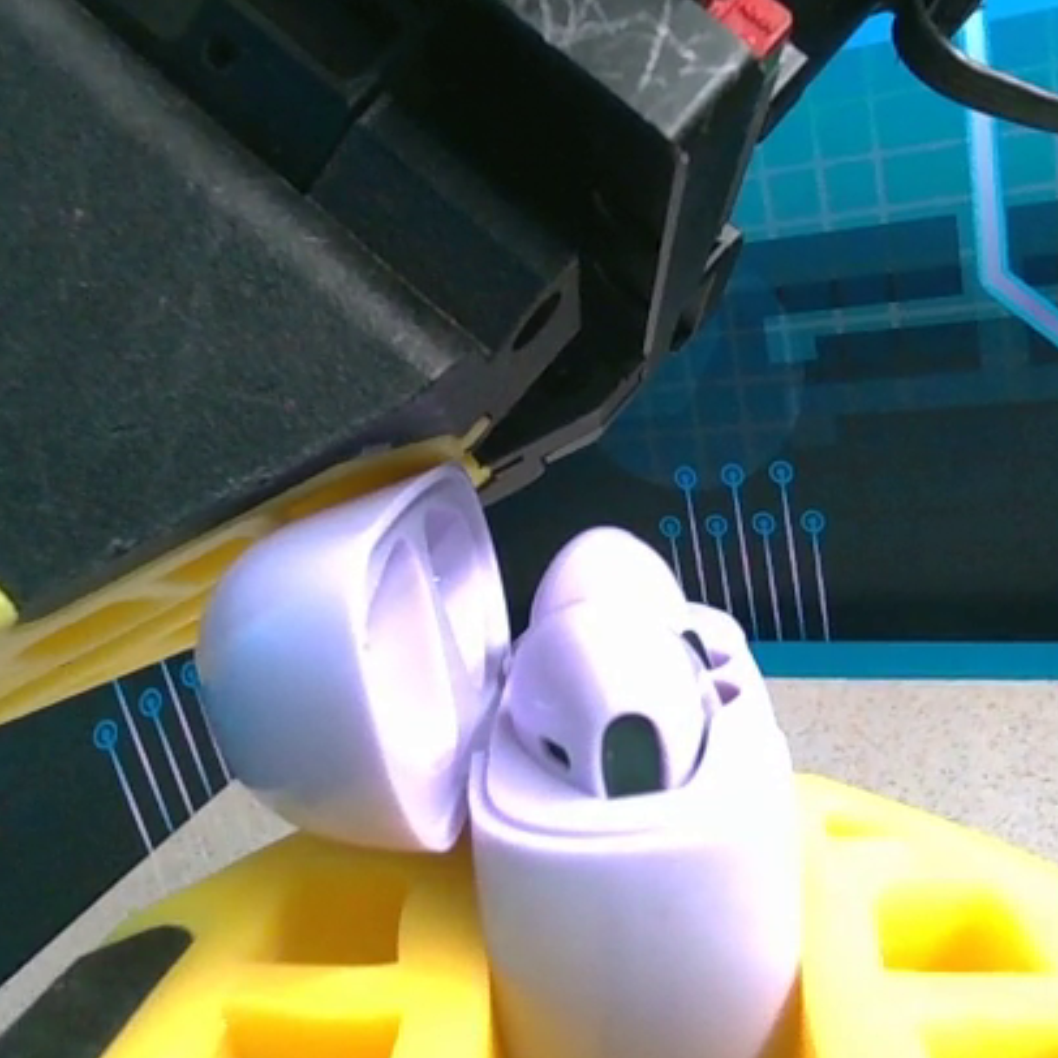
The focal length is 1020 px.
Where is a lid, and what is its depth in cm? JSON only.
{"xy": [358, 631], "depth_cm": 6.0}
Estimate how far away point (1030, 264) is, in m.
0.635
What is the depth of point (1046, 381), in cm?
65.4
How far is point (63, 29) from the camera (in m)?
0.071
